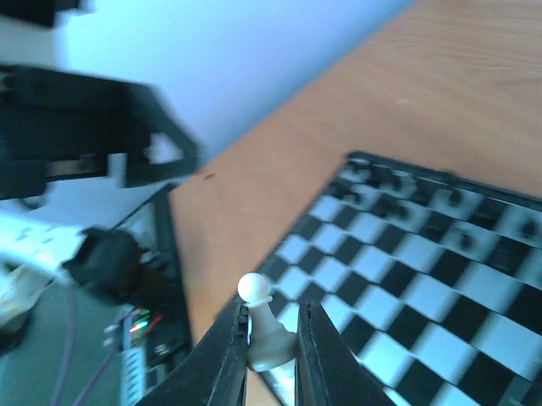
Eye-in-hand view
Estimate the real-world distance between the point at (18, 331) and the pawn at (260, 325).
859 millimeters
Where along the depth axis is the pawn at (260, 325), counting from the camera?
88 millimeters
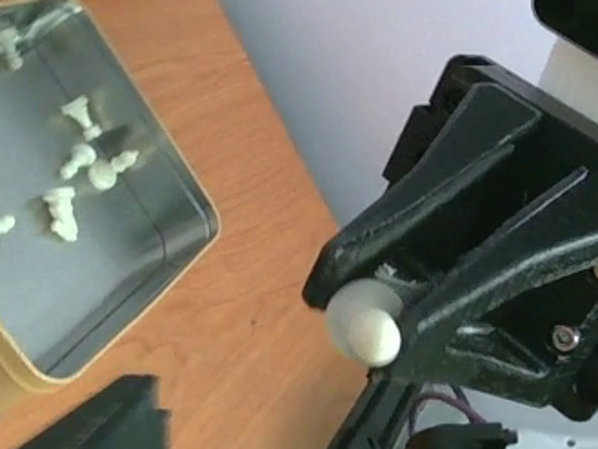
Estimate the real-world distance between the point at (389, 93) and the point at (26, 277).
443 millimeters
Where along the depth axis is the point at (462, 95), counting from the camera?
193 millimeters
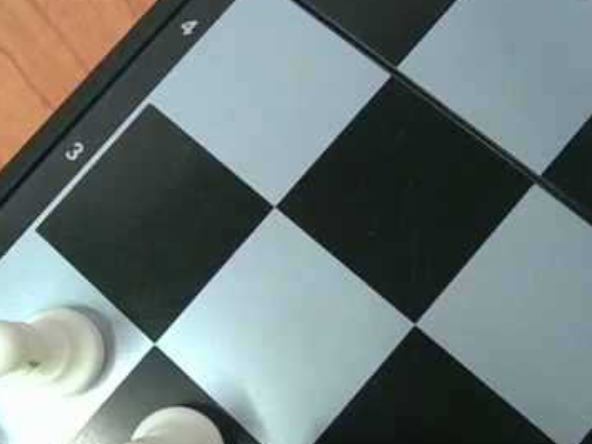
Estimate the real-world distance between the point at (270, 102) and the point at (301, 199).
19 millimeters
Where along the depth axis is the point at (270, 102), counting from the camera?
120 millimeters
